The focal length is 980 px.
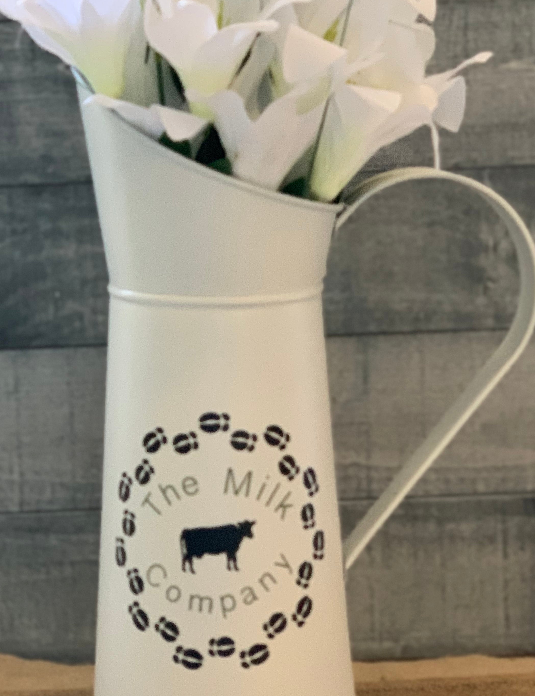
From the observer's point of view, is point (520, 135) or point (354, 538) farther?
point (520, 135)

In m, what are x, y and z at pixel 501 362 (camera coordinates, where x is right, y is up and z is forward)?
(0.16, -0.01, 0.68)

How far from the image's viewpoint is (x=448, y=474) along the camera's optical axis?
0.88m

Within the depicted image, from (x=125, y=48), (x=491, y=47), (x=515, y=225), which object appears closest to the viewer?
(x=125, y=48)

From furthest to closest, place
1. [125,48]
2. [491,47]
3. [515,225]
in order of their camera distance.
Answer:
[491,47], [515,225], [125,48]

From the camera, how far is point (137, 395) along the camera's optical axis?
62 centimetres

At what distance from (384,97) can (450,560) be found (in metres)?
0.49

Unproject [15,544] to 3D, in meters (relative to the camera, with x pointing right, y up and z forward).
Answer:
(-0.22, -0.17, 0.87)

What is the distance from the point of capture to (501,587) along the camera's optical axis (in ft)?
2.94

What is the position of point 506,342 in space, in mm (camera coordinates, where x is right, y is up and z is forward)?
(167, 4, 687)

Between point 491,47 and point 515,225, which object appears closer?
point 515,225

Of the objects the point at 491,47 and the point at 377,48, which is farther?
the point at 491,47

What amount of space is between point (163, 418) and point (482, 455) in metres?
0.38

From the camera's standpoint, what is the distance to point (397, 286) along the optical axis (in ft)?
2.82

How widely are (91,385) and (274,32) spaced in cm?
41

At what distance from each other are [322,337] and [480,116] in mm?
304

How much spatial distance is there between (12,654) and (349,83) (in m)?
0.59

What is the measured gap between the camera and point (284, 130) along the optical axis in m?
0.55

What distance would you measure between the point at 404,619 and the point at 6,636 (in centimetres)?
36

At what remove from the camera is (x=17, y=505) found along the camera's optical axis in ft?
2.85

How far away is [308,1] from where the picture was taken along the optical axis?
559 mm

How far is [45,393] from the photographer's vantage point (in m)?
0.86

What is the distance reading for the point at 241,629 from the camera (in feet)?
2.02
